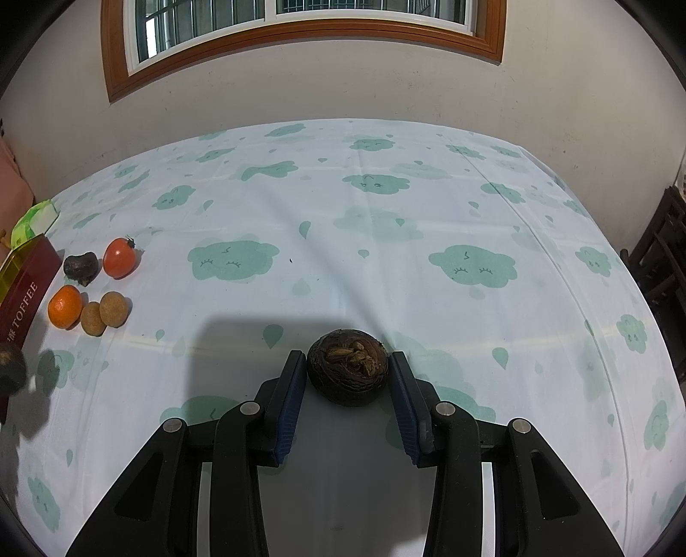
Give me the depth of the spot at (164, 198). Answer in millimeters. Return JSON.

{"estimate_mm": 248}

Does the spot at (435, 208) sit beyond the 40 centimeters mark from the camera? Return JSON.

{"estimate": false}

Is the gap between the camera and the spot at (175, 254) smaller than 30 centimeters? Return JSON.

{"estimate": true}

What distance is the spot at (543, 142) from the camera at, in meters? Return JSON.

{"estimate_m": 0.687}

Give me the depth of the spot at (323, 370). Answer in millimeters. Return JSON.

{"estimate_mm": 108}

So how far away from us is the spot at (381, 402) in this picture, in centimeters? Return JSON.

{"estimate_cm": 11.6}

